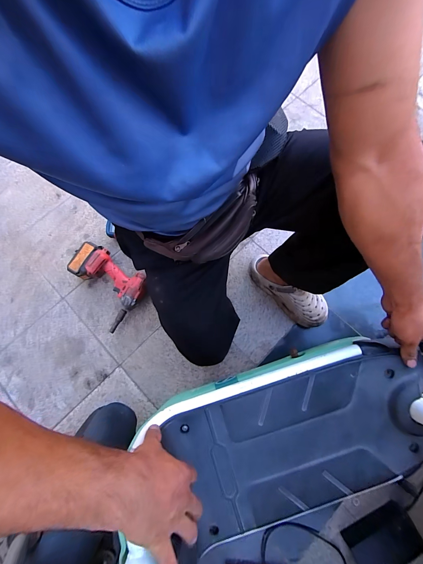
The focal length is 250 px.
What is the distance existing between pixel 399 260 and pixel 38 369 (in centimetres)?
95.8

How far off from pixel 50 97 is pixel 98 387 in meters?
0.789

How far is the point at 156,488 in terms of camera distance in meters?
0.284

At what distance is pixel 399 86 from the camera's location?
22.9 cm

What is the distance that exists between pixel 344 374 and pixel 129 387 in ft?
1.986

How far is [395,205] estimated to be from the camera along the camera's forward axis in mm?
316

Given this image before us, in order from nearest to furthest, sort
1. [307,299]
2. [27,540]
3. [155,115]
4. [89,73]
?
[89,73], [155,115], [27,540], [307,299]

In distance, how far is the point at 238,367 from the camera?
2.543ft

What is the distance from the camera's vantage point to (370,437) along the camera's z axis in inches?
17.58

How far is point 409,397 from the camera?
0.443 meters

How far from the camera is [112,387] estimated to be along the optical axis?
0.766 meters

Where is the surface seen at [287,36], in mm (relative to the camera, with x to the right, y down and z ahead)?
(58, -189, 191)

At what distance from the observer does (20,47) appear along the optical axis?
0.138 m

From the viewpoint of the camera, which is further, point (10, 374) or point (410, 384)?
point (10, 374)

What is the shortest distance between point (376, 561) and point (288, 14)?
102.8 cm

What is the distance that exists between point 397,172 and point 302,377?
0.347 m

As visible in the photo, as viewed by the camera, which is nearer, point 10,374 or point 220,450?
point 220,450

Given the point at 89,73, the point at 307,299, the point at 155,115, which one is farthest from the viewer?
the point at 307,299

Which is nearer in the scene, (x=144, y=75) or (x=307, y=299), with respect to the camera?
(x=144, y=75)

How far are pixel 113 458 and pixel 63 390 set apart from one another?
0.628 m

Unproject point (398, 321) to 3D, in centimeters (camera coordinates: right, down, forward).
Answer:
(32.0, 6.7, 42.6)

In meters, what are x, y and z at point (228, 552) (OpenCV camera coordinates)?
(0.044, 0.707, 0.649)

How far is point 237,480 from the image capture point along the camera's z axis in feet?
1.447
